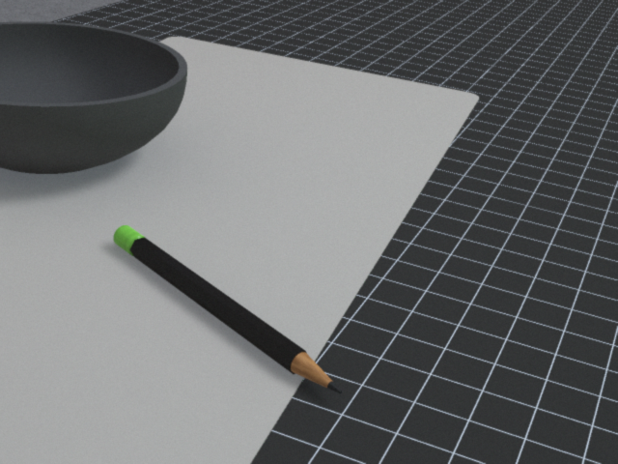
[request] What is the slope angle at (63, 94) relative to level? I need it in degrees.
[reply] ~40°
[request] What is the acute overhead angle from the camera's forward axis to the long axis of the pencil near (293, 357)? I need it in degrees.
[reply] ~45°
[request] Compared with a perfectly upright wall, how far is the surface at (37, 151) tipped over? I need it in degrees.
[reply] ~31°
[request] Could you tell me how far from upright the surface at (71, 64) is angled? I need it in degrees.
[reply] ~28°
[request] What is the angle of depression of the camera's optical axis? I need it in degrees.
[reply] ~26°
